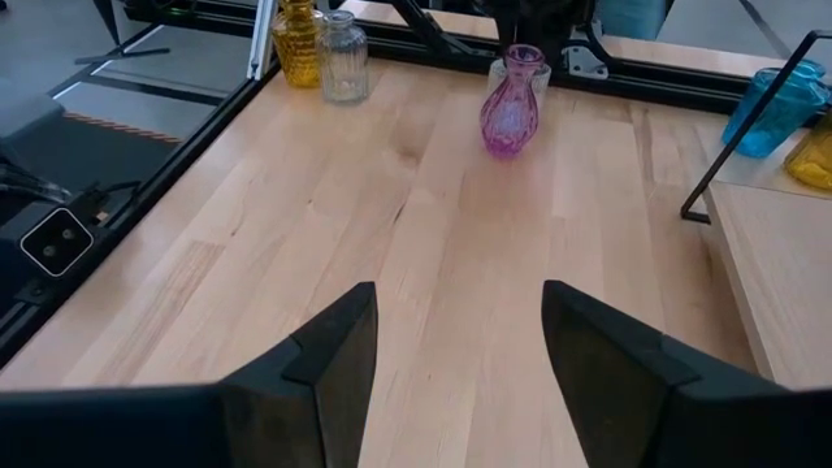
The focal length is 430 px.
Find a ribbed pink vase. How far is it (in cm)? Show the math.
Location: (510, 108)
Opposite edges: (505, 158), (516, 44)
Size in the image = √((516 - 505)² + (158 - 44)²) = 115 px
Real size ≈ 11.5 cm
Distance from the camera = focal length · real size / size in the image = 430 · 11.5 / 115 = 43.0 cm
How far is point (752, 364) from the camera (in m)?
0.317
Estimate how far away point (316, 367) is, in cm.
6.4
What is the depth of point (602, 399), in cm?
7.8
